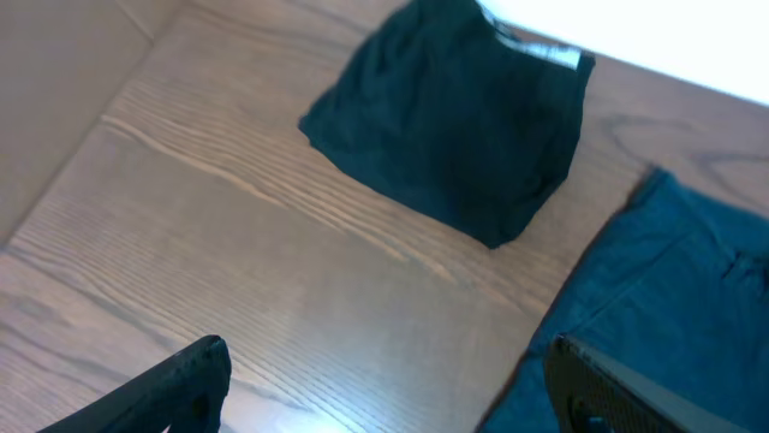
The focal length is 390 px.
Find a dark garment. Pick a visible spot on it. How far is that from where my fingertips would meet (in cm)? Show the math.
Where the fingertips would meet: pixel (383, 355), depth ~ 9.5 cm
Dark garment: pixel (445, 120), depth ~ 45.1 cm
Forward = object depth - fingertip depth = 45.1 - 9.5 = 35.6 cm
Right of the fingertips ~ 6.8 cm
Down from the fingertips ~ -14.5 cm
Total distance = sqrt(forward**2 + right**2 + down**2) = sqrt(35.6**2 + 6.8**2 + (-14.5)**2) = 39.0 cm
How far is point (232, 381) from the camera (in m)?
0.41
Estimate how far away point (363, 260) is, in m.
0.44
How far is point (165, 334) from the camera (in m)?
0.43
